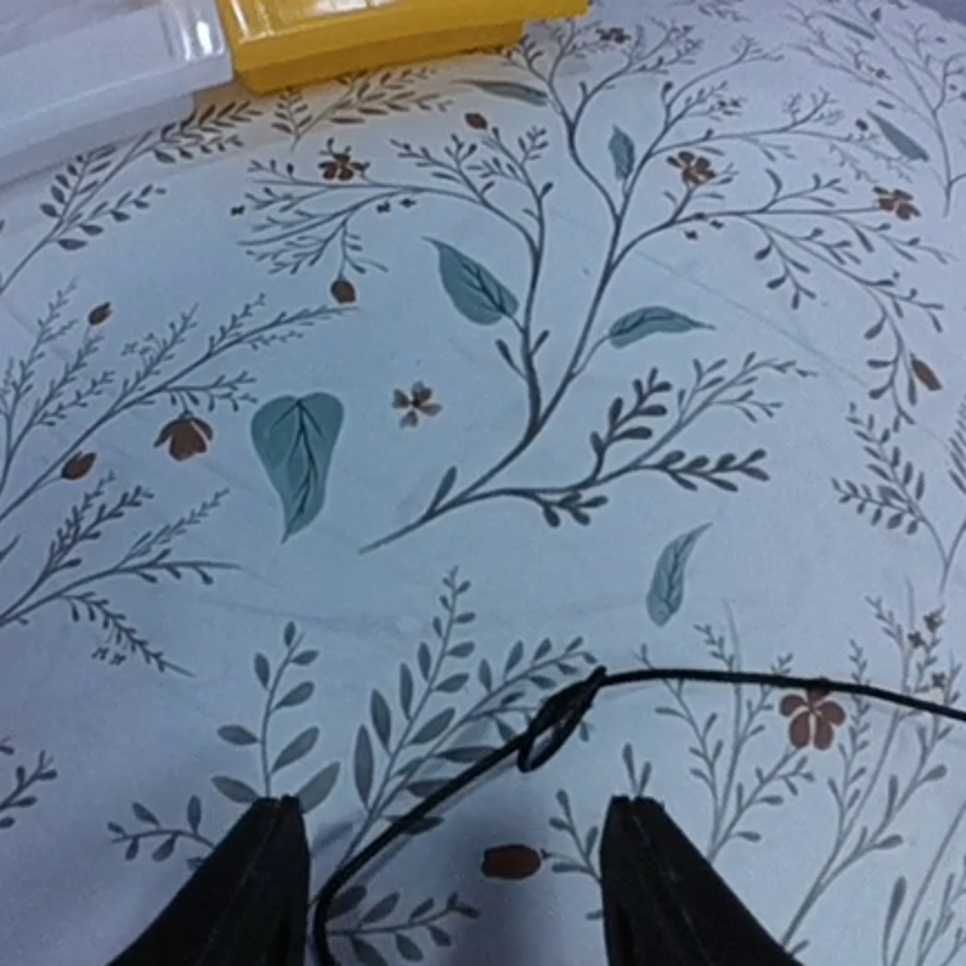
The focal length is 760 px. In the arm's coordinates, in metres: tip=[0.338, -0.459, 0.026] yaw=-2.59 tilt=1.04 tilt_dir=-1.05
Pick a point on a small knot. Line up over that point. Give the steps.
Small knot: pixel (556, 723)
Going straight down, the gripper lands at: (447, 844)
Gap right in the picture: about 0.019 m
Gap up in the picture: about 0.021 m
Picture right, in the arm's axes = (cos(yaw), sin(yaw)) = (cos(-2.59), sin(-2.59)) = (-0.852, -0.524)
Picture up, in the arm's axes = (-sin(yaw), cos(yaw)) = (0.524, -0.852)
Move = gap right * picture right + gap up * picture up = 0.019 * (-0.852, -0.524) + 0.021 * (0.524, -0.852) = (-0.005, -0.028) m
Target = tip + move = (0.338, -0.459) + (-0.005, -0.028) = (0.333, -0.487) m
Length of the move = sqrt((-0.005)^2 + (-0.028)^2) = 0.028 m
Lined up before the move (within 0.02 m)? 0.028 >= 0.02, so no
